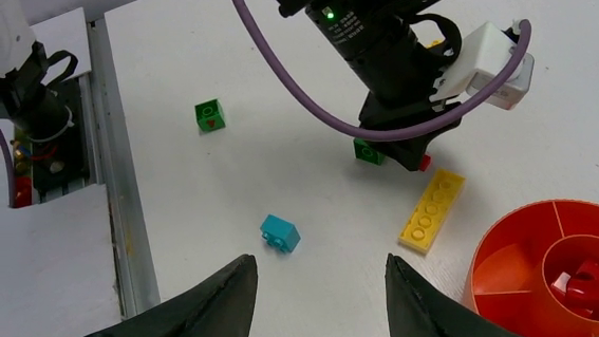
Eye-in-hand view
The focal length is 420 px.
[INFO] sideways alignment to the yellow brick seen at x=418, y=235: right 87 mm
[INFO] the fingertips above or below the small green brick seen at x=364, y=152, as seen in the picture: below
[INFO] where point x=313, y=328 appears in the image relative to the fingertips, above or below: below
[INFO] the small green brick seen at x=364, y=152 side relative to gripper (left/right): right
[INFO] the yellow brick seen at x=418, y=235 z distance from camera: 423 mm
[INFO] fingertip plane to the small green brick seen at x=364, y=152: 277 mm
